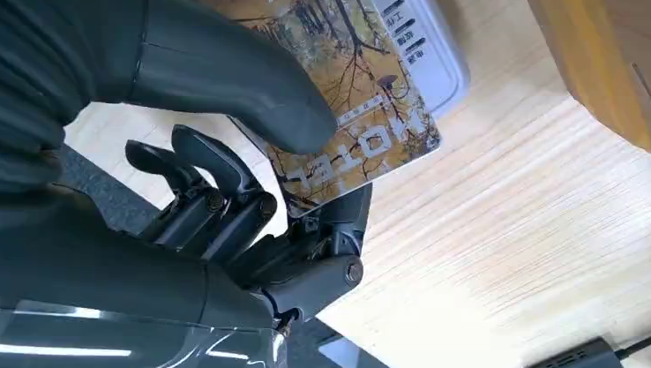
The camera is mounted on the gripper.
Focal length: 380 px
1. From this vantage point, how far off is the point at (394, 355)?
11.8 inches
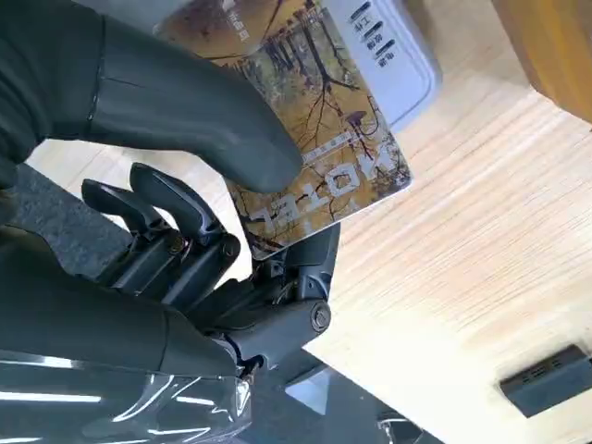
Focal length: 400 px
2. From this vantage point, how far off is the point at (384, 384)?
12.8 inches
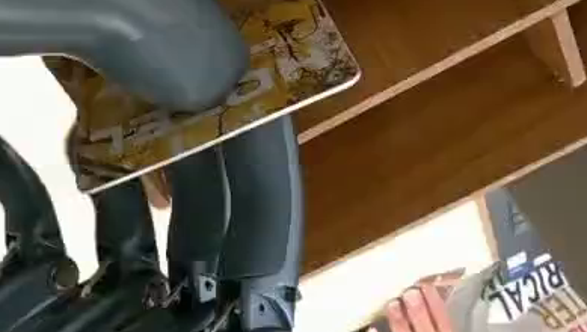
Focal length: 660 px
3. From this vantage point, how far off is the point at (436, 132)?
7.1 inches
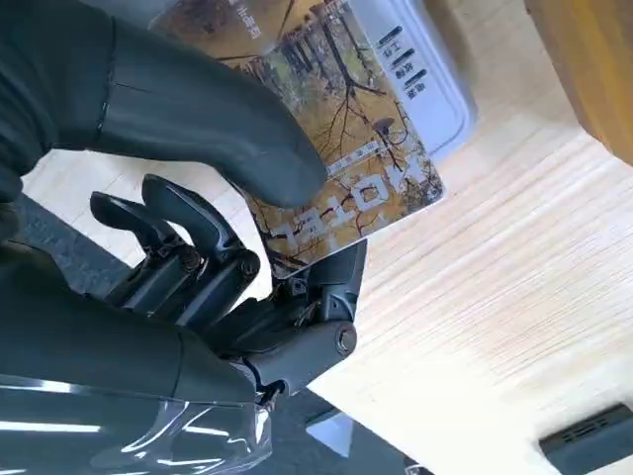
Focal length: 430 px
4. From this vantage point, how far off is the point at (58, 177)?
7.4 inches
